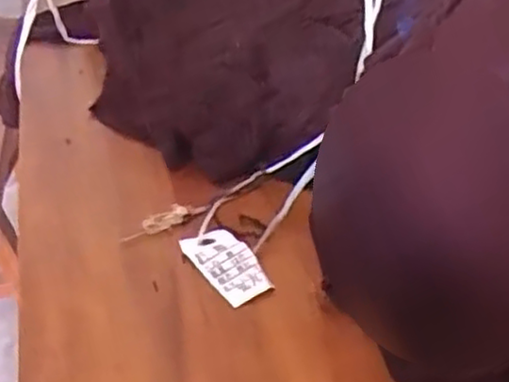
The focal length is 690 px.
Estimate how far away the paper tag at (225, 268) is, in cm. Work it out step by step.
Edges: (200, 235), (256, 297)
Physical size ~ 6.0 cm
Size in pixels = sqrt((256 - 200)**2 + (297 - 235)**2) = 84 px
Distance from the camera = focal length * physical size / size in pixels = 690 * 6.0 / 84 = 49.3 cm
